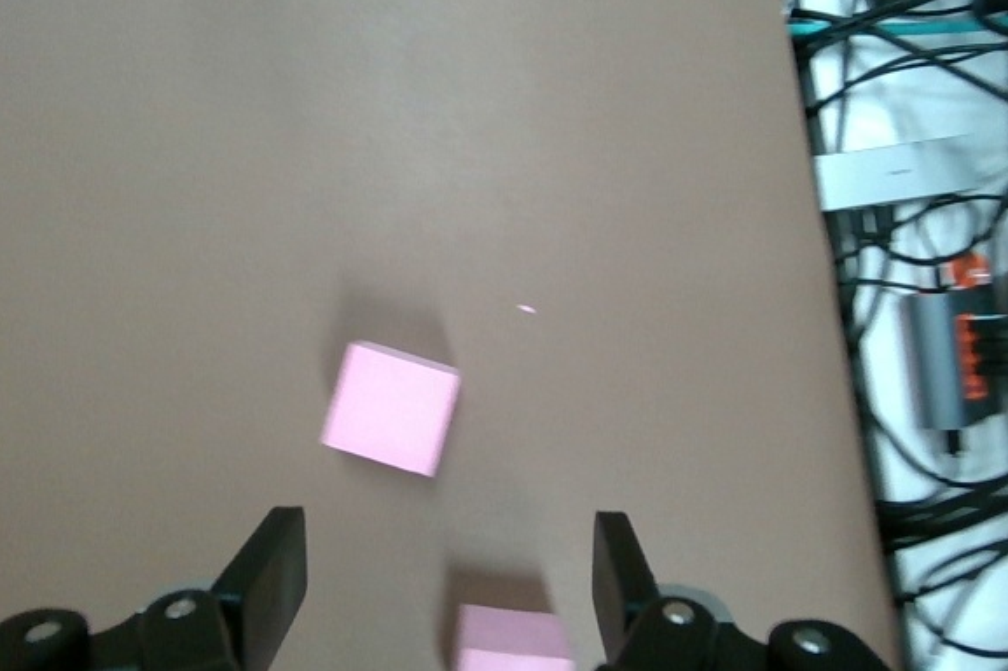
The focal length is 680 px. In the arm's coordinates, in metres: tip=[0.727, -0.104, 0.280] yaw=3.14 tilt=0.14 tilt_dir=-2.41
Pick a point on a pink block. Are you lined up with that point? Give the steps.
Pink block: at (393, 397)
Going straight down, the gripper lands at: (433, 417)
Offset right in the image ~ -0.022 m
Offset up in the image ~ 0.013 m
Image right, in the arm's axes = (cos(yaw), sin(yaw)) = (cos(3.14), sin(3.14)) = (-1.000, 0.002)
Image up, in the arm's axes = (-sin(yaw), cos(yaw)) = (-0.002, -1.000)
Move = offset right * image right + offset up * image up = -0.022 * (-1.000, 0.002) + 0.013 * (-0.002, -1.000) = (0.022, -0.013) m
New position = tip + move = (0.727, -0.104) + (0.022, -0.013) = (0.749, -0.117) m
Distance to move = sqrt(0.022**2 + (-0.013)**2) = 0.026 m
Lined up (within 0.02 m)? 0.026 >= 0.02, so no
